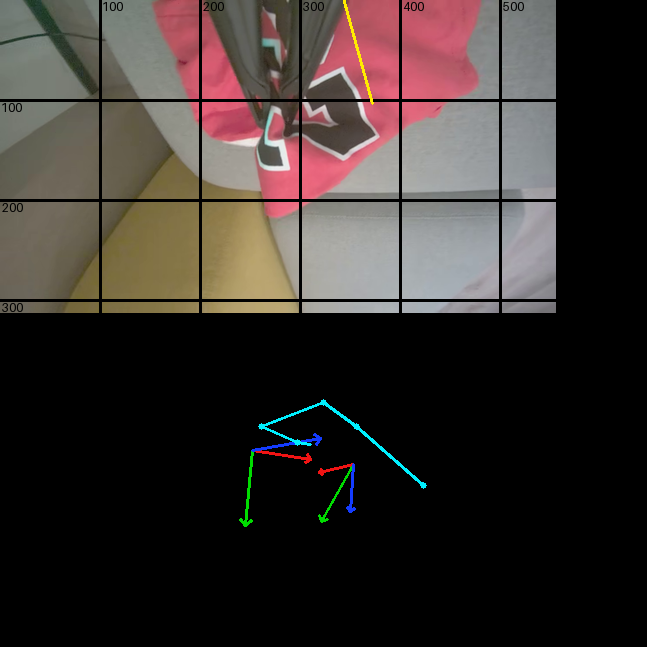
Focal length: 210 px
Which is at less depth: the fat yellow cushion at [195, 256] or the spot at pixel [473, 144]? the spot at pixel [473, 144]
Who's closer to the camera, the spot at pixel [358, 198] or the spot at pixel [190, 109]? the spot at pixel [190, 109]
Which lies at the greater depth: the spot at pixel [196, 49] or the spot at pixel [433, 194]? the spot at pixel [433, 194]
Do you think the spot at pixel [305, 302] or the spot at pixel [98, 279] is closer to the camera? the spot at pixel [98, 279]
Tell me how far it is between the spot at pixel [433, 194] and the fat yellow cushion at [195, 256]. 18.9 in
